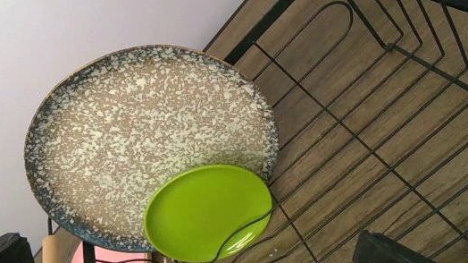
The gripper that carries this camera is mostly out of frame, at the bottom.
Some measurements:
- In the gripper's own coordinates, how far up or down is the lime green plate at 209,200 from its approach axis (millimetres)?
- It's 178 millimetres down in the gripper's frame.
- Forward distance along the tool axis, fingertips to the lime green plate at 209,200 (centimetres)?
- It's 26.3 centimetres.
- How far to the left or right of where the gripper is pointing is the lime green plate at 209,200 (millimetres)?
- Something like 21 millimetres right.
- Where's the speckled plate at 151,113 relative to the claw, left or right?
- Confirmed: left.
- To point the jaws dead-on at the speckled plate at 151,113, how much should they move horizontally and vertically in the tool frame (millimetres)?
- Go 42 millimetres left and 67 millimetres down.
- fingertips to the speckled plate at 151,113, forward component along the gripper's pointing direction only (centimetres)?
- It's 26.3 centimetres.
